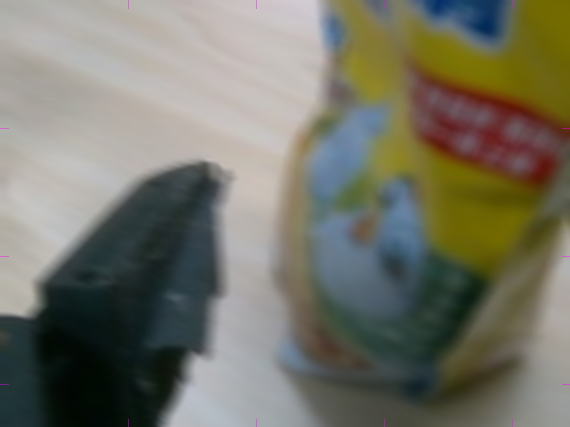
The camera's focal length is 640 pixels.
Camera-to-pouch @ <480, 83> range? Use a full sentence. Seen from the camera, the pouch @ <480, 83> lies at a depth of 3.6 inches.
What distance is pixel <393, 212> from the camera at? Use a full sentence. Relative to the camera, pixel <393, 212> sits at a depth of 5.1 inches.
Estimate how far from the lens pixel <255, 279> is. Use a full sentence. Measured from the camera, pixel <255, 279> is 9.0 inches away.
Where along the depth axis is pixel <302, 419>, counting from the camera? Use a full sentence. Seen from the camera, pixel <302, 419> lies at a depth of 7.7 inches.
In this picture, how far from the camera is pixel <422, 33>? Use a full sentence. The camera is separated from pixel <422, 33> by 3.7 inches.
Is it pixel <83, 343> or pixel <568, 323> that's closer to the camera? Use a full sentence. Of pixel <83, 343> and pixel <568, 323>, the shallower in depth is pixel <83, 343>.
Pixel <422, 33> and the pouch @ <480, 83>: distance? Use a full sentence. The direct distance between pixel <422, 33> and the pouch @ <480, 83> works out to 0.5 inches.
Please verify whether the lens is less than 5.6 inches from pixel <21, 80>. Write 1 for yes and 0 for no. 0
